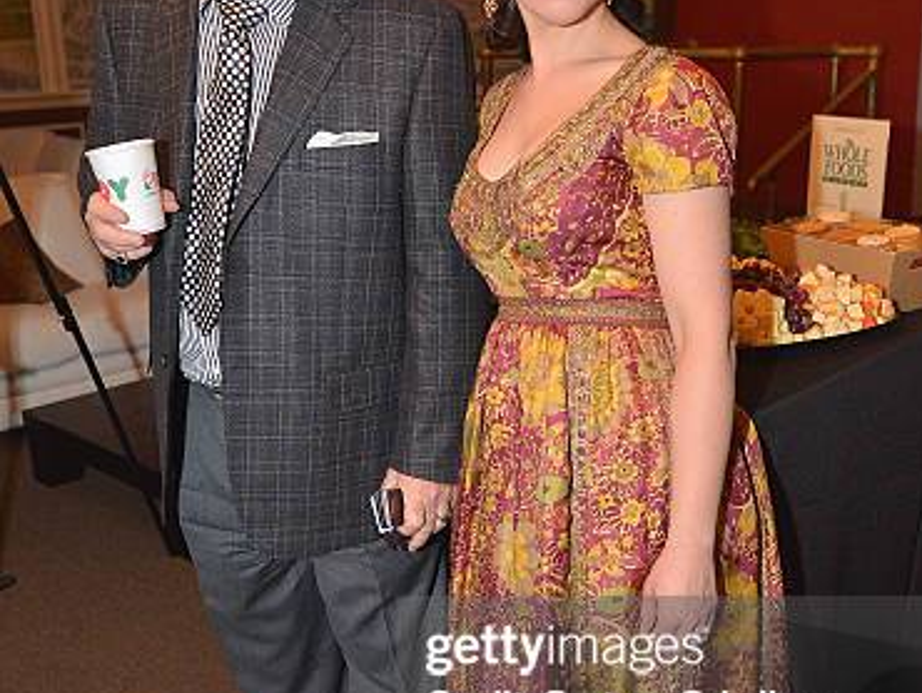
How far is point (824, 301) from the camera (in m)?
2.066
